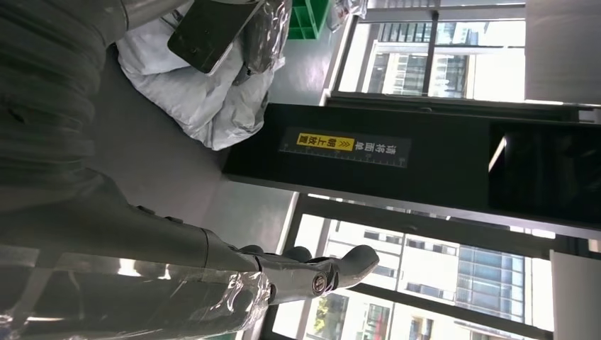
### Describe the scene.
A dark robot arm, partly wrapped in clear plastic, reaches across a sideways view of an indoor work area. Plastic-wrapped packages lie on a grey surface near a black column with a yellow label bearing Chinese text. Large windows behind show buildings outside.

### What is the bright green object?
A plastic crate, partly in view

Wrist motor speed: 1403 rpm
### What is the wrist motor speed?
1403 rpm

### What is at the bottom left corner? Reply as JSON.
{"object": "robot arm part wrapped in clear plastic"}

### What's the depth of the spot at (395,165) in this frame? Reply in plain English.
Looks like 0.446 m.

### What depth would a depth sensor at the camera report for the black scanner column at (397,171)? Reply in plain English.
Roughly 0.442 m.

